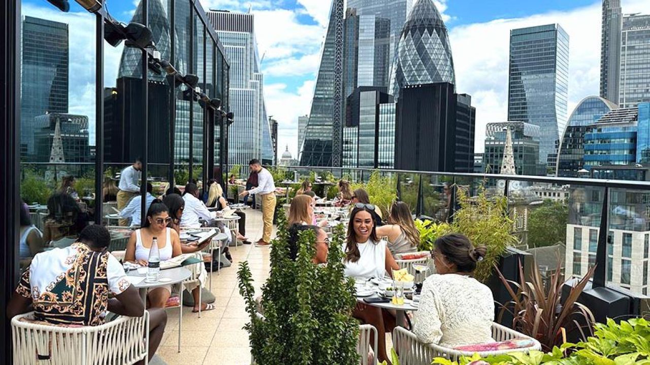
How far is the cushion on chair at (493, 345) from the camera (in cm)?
257.0
